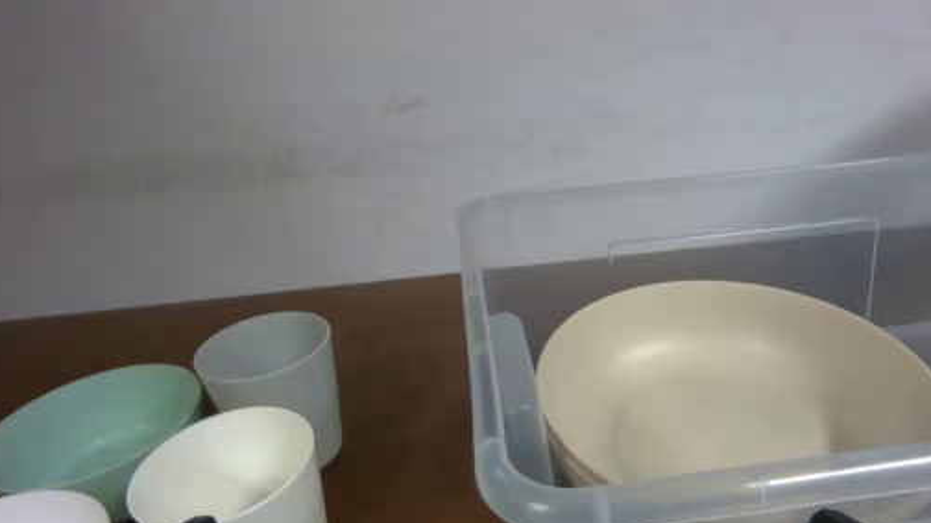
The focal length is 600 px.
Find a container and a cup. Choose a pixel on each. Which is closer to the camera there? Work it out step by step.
Container: at (911, 237), depth ≈ 42.0 cm
Cup: at (266, 377), depth ≈ 32.0 cm
Comparison: 32.0 < 42.0
Closer: cup
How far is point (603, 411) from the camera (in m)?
0.350
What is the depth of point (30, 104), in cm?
50.9
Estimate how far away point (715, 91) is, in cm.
56.1
